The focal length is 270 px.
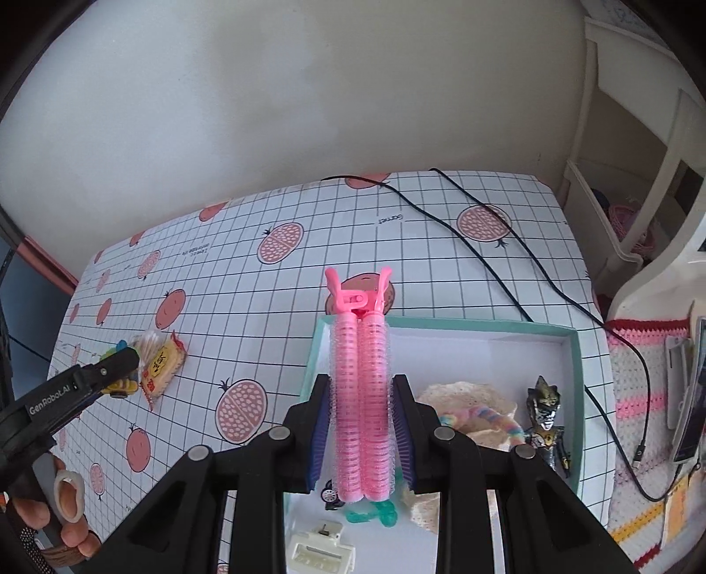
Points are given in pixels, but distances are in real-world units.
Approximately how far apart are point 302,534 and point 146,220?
0.79 metres

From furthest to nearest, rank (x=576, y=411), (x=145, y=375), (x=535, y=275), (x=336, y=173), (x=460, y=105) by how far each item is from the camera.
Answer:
(x=336, y=173) → (x=460, y=105) → (x=145, y=375) → (x=535, y=275) → (x=576, y=411)

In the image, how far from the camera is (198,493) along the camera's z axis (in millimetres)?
48

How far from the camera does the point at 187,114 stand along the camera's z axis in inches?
12.26

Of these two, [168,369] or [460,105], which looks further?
[460,105]

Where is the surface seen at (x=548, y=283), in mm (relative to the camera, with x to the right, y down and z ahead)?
(197, -29, 232)

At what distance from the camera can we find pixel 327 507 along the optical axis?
16.0 centimetres

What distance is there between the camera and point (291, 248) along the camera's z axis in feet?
1.07

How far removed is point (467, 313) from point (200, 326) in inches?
12.13

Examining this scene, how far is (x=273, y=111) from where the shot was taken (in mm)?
332

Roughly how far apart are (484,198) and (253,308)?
0.32 meters

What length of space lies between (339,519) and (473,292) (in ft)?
0.79

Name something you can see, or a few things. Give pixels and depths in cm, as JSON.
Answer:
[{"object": "teal box", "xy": [574, 379], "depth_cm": 16.6}, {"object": "pink hair roller clip", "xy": [360, 397], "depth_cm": 10.7}]

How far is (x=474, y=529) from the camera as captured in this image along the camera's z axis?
0.04 m

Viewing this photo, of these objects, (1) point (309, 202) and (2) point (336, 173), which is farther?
(2) point (336, 173)

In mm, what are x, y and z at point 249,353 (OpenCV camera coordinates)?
(-114, 45, 269)

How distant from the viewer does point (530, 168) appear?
355 mm

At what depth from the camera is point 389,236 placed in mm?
300
